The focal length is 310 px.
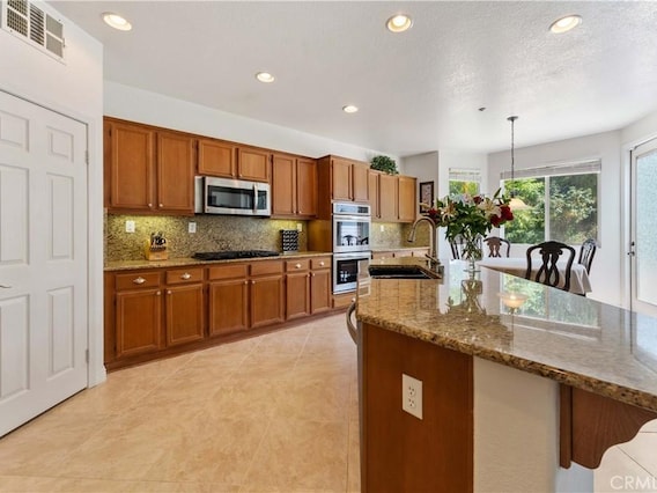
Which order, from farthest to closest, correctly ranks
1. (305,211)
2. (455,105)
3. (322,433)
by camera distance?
1. (305,211)
2. (455,105)
3. (322,433)

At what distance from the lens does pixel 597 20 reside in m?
2.05

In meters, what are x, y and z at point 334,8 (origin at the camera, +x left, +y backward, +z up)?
(-0.05, -2.06, 1.58)

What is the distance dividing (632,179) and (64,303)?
662cm

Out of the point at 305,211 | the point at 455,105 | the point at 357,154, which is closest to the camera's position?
the point at 455,105

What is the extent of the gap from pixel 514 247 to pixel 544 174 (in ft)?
4.36

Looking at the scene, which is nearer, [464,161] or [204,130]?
[204,130]

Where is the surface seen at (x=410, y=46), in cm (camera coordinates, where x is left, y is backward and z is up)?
(-66, -244, 160)

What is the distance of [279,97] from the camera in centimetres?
348

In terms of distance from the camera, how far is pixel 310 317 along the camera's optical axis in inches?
166

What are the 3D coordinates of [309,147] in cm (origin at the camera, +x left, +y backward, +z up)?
(28, -481, 153)

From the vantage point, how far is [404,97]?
3.41 metres

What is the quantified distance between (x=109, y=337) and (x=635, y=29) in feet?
15.5

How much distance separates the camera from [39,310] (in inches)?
84.1

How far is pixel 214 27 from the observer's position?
229 cm

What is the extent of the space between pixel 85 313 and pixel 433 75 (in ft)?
11.8

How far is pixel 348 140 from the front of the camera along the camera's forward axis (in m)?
5.12

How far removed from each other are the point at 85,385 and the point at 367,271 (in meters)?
2.35

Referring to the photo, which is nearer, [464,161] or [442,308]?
[442,308]

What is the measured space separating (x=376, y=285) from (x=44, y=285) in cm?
222

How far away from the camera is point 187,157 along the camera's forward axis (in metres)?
3.39

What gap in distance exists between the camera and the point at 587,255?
3707 mm

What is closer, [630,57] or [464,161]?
[630,57]
